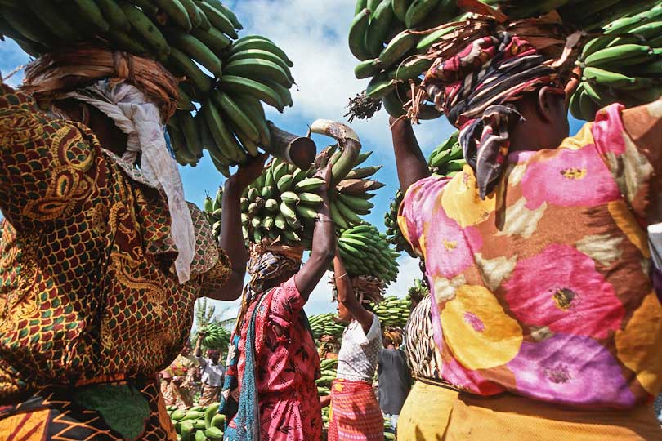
Say which is nearer to the lens: pixel (x=200, y=28) or pixel (x=488, y=277).
Pixel (x=488, y=277)

Tell me by how much the patterned headscarf at (x=487, y=95) is farther from the camera than pixel (x=607, y=263).
About 0.6 feet

Pixel (x=488, y=277) to pixel (x=550, y=28), how far?
About 1.9 feet

how about pixel (x=550, y=28), is it farther than 6 feet from the camera
True or false?
False

What's the as-the-crow-flies distance from the patterned headscarf at (x=487, y=95) to pixel (x=607, y=263)?
About 1.4 feet

